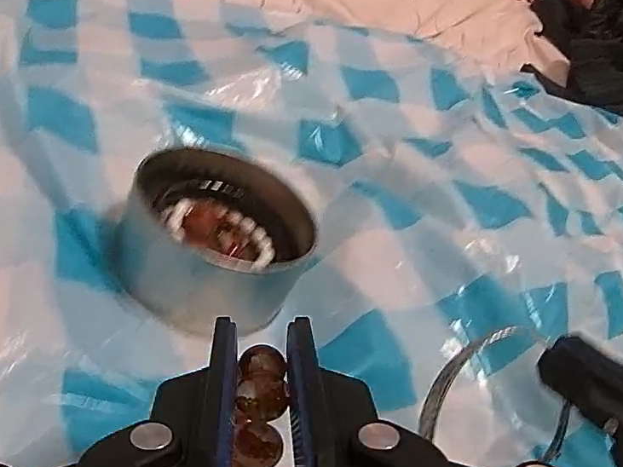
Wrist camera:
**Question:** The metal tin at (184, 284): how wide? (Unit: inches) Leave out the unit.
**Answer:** 3.5

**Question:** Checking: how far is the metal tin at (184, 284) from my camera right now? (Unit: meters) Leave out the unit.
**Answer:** 0.234

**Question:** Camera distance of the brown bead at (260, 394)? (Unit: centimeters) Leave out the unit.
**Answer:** 11.5

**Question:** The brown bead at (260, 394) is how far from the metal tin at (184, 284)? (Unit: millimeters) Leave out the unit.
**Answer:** 124

